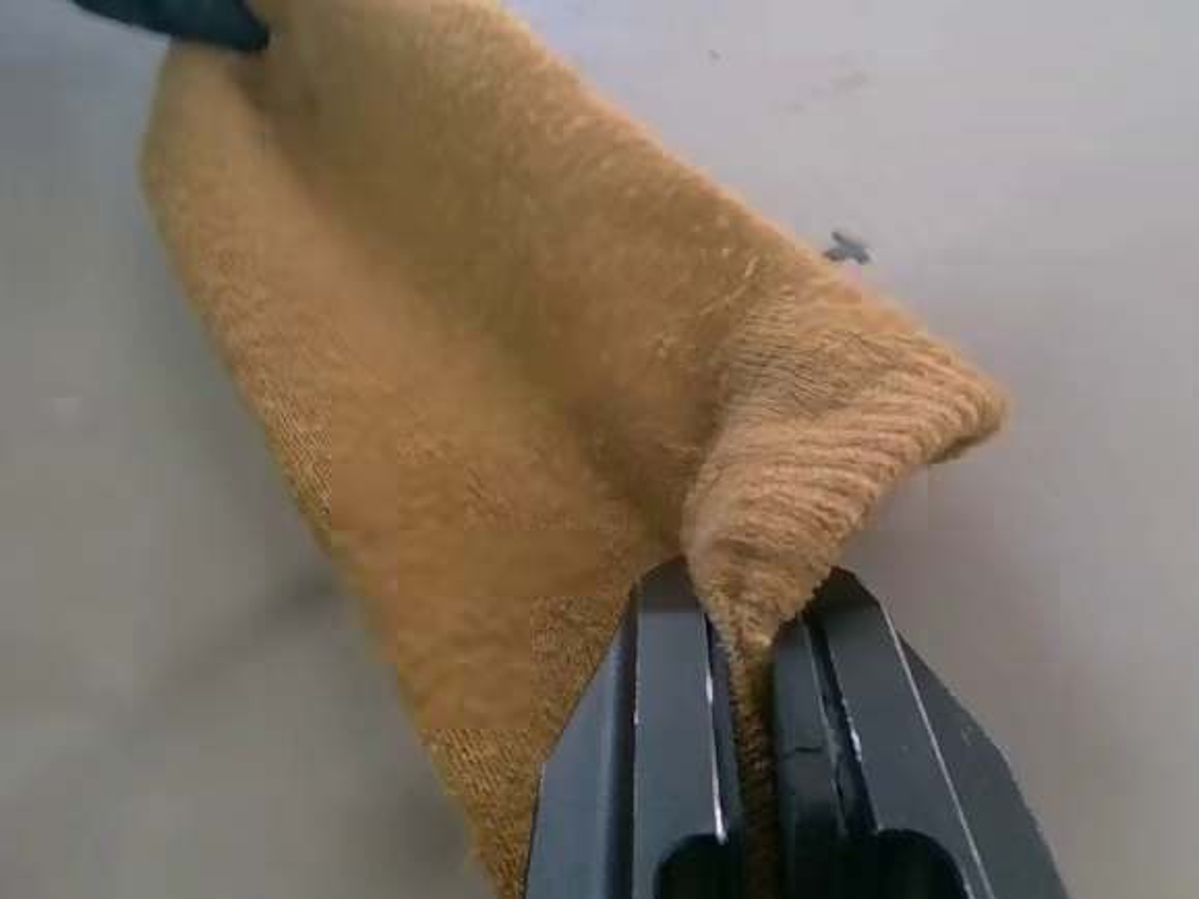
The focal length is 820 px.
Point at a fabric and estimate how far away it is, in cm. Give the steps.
Location: (535, 367)
Opposite edges: (379, 646), (724, 193)
Span in pixels = √((724 - 379)² + (646 - 193)²) = 569 px
Physical span ≈ 7.2 cm
Distance from the camera = focal length × physical span / span in pixels = 820 × 7.2 / 569 = 10.4 cm
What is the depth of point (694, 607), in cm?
7.5
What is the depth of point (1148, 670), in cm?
9.7
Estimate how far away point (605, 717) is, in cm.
6.6
